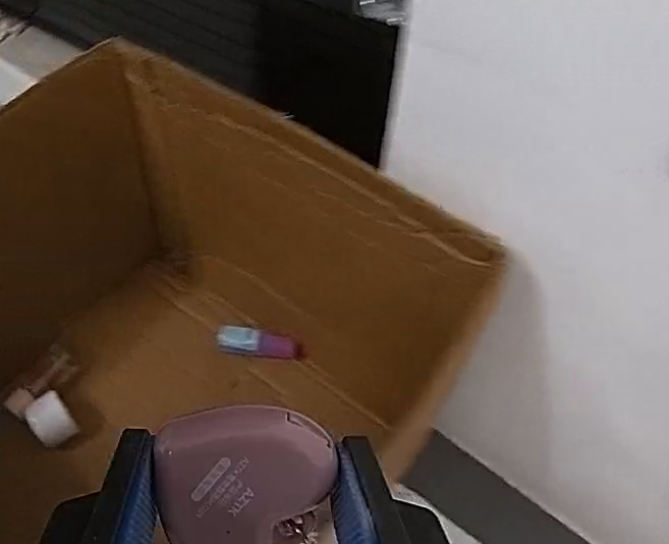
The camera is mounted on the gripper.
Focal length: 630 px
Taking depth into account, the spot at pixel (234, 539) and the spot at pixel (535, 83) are 237 millimeters apart.
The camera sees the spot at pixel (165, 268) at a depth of 524 millimeters.
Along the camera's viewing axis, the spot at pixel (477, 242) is 322 millimeters out.
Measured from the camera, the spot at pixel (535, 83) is 268 millimeters away.
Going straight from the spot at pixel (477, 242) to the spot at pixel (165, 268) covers 298 millimeters.
